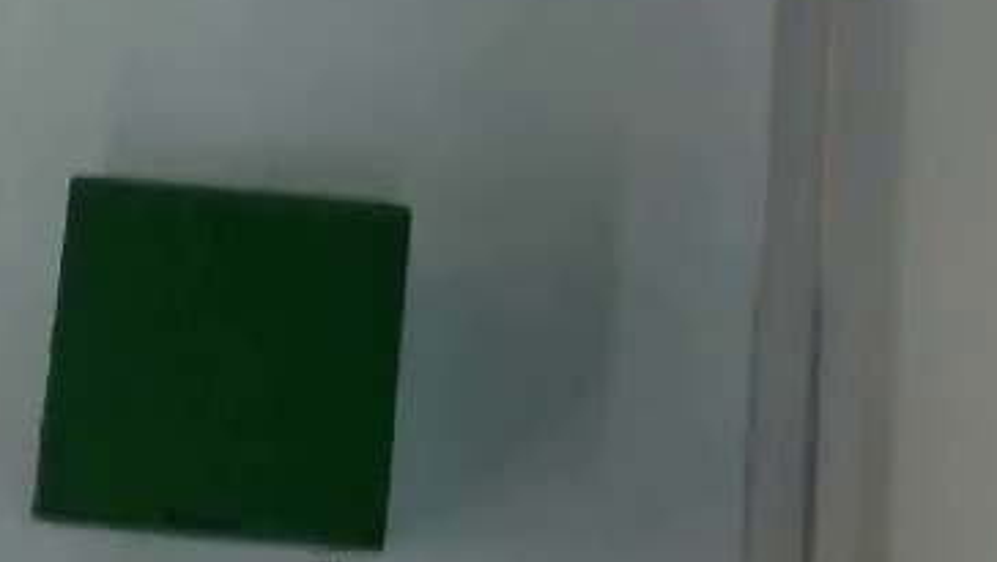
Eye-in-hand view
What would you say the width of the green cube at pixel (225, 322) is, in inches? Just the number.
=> 1.9
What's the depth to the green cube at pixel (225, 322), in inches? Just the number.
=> 9.2
